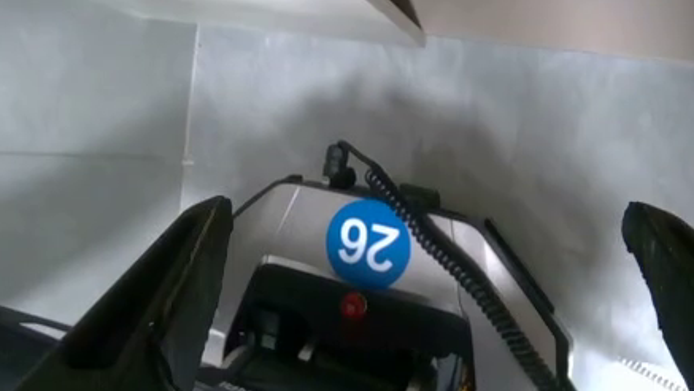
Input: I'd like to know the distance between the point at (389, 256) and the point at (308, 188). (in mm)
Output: I get 117 millimeters.
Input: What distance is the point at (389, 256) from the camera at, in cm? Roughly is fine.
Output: Somewhere near 54 centimeters.
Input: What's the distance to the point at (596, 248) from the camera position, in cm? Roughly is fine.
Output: Close to 67 centimeters.
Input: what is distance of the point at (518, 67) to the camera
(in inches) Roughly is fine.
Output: About 27 inches.
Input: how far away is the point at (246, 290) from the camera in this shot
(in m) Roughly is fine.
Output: Around 0.61 meters.
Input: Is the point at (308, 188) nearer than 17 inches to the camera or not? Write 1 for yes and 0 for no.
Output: 0
